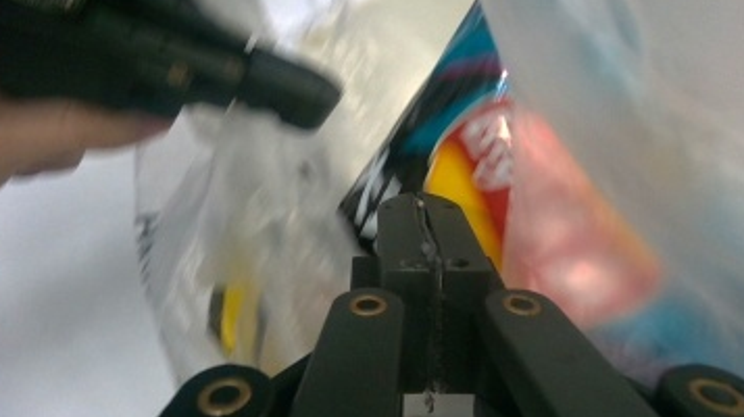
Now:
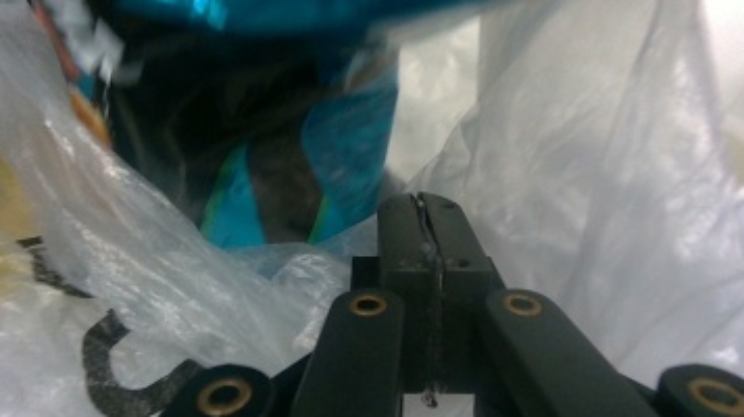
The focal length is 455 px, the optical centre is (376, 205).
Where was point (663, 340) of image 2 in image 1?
out of view
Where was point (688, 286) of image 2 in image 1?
out of view
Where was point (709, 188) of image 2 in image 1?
out of view
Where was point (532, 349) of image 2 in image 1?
on the gripper
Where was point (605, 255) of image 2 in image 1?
out of view
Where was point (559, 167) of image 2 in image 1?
hidden
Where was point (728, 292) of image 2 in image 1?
out of view
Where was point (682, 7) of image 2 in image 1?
out of view
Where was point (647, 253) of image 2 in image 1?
out of view
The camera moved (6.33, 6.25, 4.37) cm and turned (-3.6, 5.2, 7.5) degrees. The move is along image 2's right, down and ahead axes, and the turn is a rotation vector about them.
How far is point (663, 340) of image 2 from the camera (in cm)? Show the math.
Same point in image 1: out of view, so can't triangulate
Depth by eye ≈ 14.8 cm
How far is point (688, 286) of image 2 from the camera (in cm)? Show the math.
Same point in image 1: out of view, so can't triangulate
Depth by eye ≈ 15.3 cm
